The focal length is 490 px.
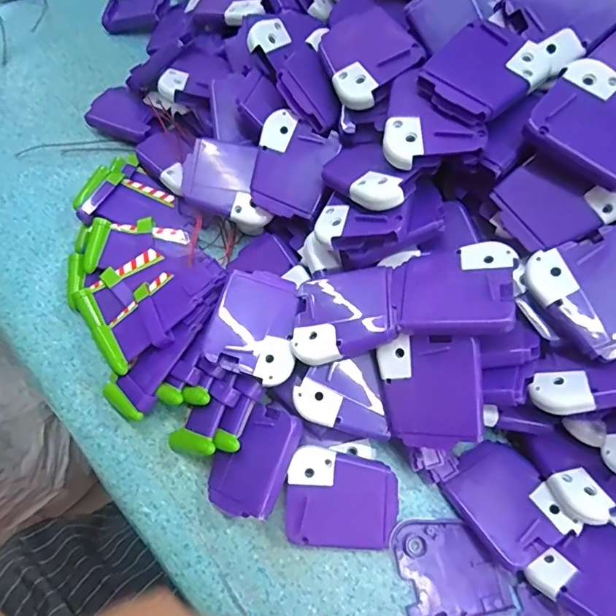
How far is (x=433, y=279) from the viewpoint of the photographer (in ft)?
0.850

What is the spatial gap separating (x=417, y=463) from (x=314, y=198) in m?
0.169

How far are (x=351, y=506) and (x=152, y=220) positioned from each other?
0.224 m

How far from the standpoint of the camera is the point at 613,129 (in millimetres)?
234

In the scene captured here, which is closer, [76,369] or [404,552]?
[404,552]

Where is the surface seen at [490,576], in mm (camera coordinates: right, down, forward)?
(101, 148, 271)

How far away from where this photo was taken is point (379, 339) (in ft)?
0.849

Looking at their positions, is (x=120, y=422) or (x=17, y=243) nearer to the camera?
(x=120, y=422)

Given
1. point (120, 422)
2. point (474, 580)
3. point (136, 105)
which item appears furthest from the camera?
point (136, 105)

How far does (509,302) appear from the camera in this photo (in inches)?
9.34

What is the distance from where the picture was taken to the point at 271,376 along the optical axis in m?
0.274

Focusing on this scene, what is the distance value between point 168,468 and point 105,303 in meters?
0.112

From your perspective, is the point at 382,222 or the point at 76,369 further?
the point at 76,369

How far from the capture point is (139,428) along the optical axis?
0.999 feet

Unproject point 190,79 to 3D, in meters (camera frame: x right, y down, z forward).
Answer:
(-0.085, -0.165, 0.355)

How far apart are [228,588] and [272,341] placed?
0.453 ft

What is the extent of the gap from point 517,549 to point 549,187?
18.9 cm

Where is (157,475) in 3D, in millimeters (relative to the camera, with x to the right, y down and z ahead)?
(-90, 100, 294)

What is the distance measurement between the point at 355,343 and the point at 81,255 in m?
0.201

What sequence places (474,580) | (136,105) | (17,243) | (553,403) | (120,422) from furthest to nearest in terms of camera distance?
(136,105) → (17,243) → (120,422) → (474,580) → (553,403)

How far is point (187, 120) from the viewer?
1.244 ft

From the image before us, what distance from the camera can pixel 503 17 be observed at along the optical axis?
0.909 feet

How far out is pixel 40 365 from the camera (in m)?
0.322
